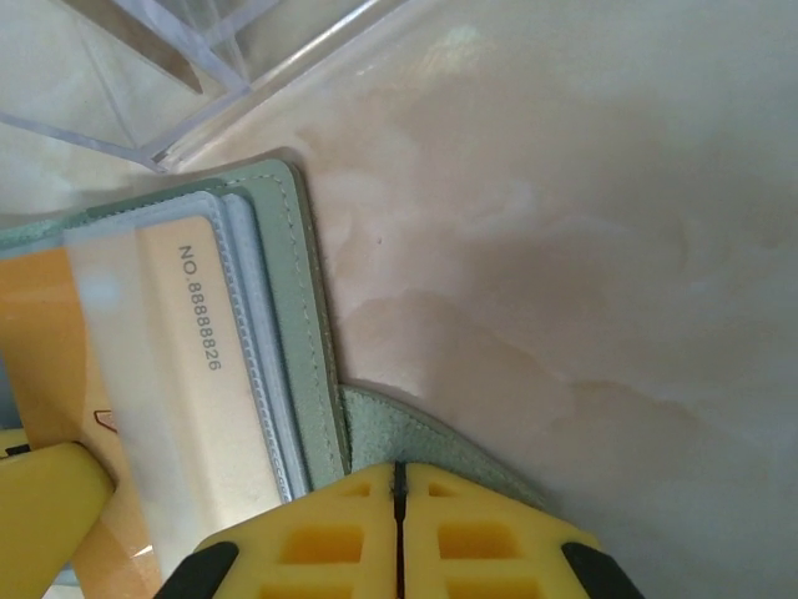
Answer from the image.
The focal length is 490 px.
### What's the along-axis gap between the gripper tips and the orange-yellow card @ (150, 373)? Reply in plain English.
Moving straight along its axis, the tool tip reaches the level of the orange-yellow card @ (150, 373) after 14 millimeters.

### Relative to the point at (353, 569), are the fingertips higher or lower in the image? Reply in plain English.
In the image, the fingertips appear higher than the point at (353, 569).

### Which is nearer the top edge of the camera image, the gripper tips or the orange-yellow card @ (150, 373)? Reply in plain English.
The orange-yellow card @ (150, 373) is nearer the top of the camera image than the gripper tips.

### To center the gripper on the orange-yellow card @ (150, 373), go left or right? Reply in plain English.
With the gripper as reference, the orange-yellow card @ (150, 373) sits to the left.

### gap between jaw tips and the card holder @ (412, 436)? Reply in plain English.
The distance from the fingertips to the card holder @ (412, 436) is 11 millimeters.

